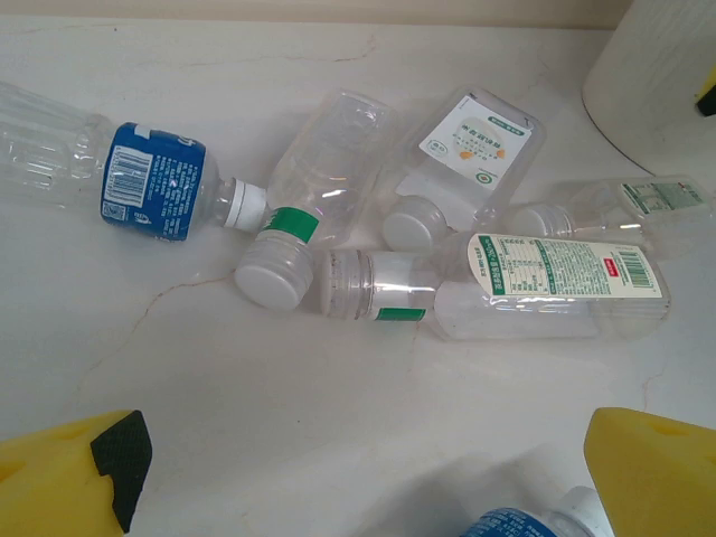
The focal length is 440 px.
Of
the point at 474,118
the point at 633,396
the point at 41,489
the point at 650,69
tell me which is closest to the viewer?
the point at 41,489

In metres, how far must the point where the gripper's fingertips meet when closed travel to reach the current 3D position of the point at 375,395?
0.16

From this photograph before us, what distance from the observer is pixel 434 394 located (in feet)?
0.84

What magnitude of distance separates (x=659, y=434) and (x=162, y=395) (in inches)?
8.48

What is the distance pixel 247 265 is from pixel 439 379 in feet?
0.43

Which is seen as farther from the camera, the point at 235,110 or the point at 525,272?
the point at 235,110

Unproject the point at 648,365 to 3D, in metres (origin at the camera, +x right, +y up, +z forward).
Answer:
(0.202, -0.068, 0.304)

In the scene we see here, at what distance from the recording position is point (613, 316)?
0.25 metres

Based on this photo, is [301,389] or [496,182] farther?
[496,182]

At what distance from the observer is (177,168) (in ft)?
0.78

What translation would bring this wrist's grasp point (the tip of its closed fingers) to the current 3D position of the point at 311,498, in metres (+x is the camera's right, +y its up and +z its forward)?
(-0.025, -0.077, 0.119)

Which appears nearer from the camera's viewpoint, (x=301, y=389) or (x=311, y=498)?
(x=311, y=498)

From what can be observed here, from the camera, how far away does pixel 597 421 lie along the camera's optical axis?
0.296 feet

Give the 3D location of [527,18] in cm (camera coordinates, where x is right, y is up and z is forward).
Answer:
(21.5, 31.8, 55.5)

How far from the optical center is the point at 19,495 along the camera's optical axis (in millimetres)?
61

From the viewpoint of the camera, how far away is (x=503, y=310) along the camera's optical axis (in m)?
0.24

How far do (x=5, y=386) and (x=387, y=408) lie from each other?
192 mm

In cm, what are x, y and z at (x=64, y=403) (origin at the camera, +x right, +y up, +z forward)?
(-14.3, -6.6, 21.2)

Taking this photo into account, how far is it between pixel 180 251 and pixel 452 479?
8.09 inches

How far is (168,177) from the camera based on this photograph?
0.23 meters

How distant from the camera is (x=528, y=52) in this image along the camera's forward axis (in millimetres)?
527

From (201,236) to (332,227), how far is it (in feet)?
0.29

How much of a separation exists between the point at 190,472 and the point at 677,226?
1.161ft

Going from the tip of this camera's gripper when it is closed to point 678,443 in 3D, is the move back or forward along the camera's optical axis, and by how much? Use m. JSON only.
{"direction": "back", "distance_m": 0.021}

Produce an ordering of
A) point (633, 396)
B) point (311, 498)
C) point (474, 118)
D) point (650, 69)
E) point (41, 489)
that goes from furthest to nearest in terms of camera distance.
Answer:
point (650, 69) > point (474, 118) > point (633, 396) > point (311, 498) > point (41, 489)

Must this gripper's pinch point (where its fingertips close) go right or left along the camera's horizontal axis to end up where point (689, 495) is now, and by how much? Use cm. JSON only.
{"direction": "right", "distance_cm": 4.8}

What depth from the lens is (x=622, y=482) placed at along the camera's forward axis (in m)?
0.08
